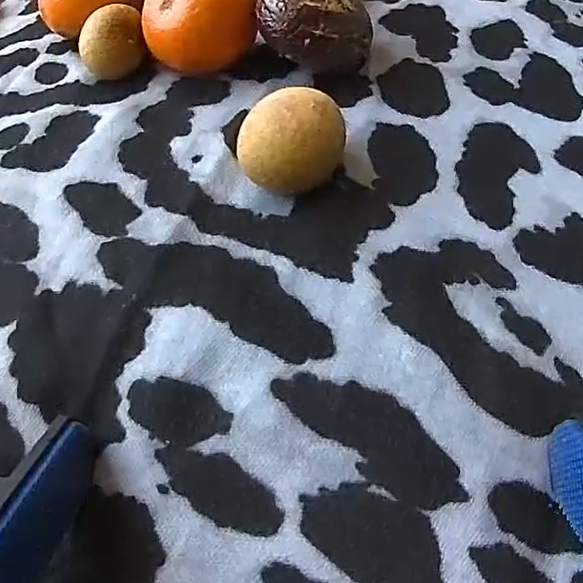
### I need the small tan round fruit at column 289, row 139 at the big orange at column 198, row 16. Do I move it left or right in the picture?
left

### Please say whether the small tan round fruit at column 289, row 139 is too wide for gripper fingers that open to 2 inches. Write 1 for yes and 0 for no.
0

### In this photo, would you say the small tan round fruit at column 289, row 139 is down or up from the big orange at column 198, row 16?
down

